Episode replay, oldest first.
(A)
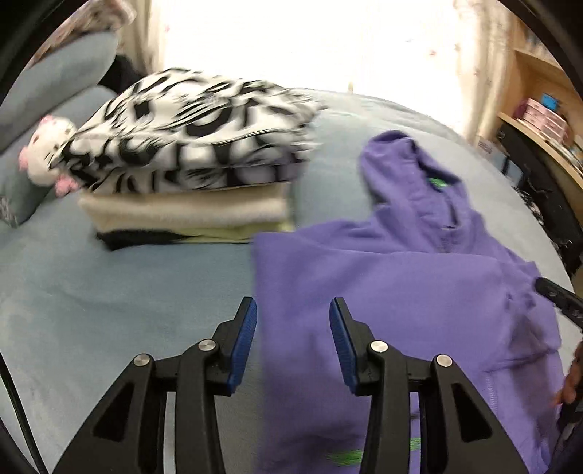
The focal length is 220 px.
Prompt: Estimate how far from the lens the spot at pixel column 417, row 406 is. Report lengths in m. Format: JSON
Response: {"answer_m": 0.115}

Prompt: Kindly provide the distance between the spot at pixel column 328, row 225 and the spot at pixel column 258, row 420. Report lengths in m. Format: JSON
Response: {"answer_m": 0.209}

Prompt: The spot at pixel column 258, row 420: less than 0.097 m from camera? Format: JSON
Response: {"answer": false}

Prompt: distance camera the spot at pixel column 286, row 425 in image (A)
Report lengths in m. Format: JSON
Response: {"answer_m": 0.115}

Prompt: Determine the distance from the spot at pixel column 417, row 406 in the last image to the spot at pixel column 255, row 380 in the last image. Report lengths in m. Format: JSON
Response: {"answer_m": 0.127}

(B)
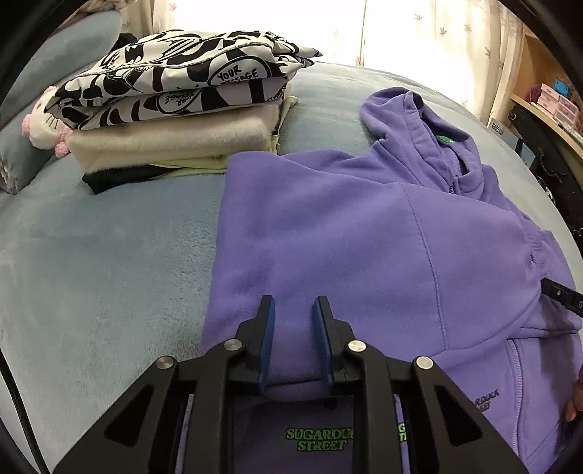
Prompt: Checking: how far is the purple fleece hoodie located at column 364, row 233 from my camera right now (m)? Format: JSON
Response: {"answer_m": 0.147}

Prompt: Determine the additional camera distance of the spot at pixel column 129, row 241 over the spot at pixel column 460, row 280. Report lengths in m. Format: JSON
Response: {"answer_m": 0.030}

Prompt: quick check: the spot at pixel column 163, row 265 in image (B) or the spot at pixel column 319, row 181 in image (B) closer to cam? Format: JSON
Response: {"answer": "spot at pixel column 163, row 265 in image (B)"}

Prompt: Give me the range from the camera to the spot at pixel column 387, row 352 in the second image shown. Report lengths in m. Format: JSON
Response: {"answer_m": 0.101}

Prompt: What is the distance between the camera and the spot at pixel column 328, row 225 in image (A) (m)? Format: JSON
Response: {"answer_m": 0.254}

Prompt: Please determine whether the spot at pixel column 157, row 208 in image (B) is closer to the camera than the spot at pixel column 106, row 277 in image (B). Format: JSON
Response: {"answer": false}

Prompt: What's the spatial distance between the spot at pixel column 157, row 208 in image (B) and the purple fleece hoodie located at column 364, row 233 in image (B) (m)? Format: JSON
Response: {"answer_m": 0.177}

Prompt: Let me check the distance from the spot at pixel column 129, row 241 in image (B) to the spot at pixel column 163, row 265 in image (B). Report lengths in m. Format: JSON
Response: {"answer_m": 0.050}

